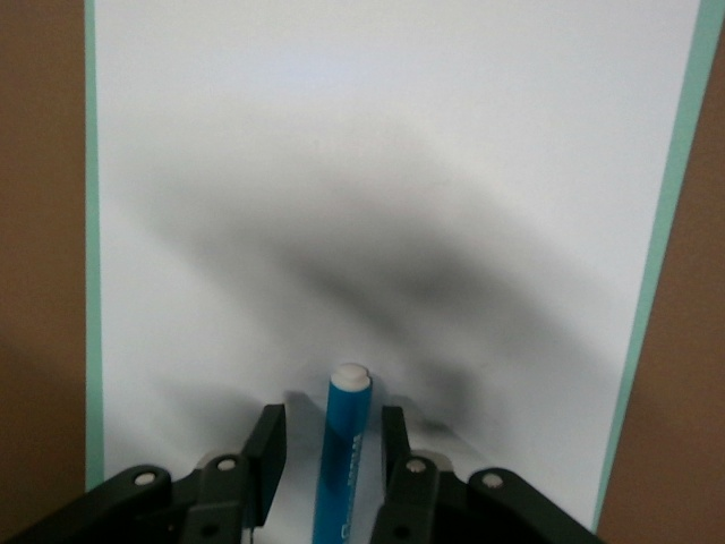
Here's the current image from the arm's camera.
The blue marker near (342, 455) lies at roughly 0.17m from the camera.
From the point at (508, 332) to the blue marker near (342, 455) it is 0.08m.
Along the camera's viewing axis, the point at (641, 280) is 0.16m out.
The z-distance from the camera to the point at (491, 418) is 0.17m.
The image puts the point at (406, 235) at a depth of 0.16m.
